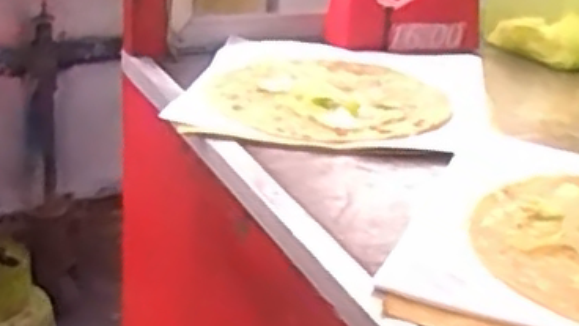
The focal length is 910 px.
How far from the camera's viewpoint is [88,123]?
2106 mm

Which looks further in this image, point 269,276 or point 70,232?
point 70,232

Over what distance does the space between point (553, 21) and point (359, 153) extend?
399 millimetres

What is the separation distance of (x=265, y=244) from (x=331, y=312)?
0.100 metres

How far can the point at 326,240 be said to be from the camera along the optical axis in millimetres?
531

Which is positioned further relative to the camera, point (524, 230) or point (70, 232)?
point (70, 232)

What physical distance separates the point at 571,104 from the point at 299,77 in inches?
10.23

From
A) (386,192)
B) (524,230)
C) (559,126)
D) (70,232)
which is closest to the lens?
(524,230)

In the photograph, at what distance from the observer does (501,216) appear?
0.574m

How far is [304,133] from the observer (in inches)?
27.32

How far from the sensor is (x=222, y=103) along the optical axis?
2.436 feet

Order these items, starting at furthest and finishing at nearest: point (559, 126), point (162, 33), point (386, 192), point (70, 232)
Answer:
point (70, 232) > point (162, 33) > point (559, 126) > point (386, 192)

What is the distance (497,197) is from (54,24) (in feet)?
5.177

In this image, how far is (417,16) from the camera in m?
0.917

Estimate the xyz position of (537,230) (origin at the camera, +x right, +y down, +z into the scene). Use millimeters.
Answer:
(154, 42, 554)

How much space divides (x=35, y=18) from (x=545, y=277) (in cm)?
162.7

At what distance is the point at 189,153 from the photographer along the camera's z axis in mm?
710

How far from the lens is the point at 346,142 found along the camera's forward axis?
682 mm

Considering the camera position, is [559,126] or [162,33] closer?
[559,126]

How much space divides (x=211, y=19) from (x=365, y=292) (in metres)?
0.479

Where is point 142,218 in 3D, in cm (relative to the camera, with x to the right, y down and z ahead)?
(-14.3, 5.3, 89.1)

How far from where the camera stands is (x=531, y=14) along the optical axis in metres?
0.973

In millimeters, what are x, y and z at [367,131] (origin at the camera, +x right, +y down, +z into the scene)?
(61, -24, 697)
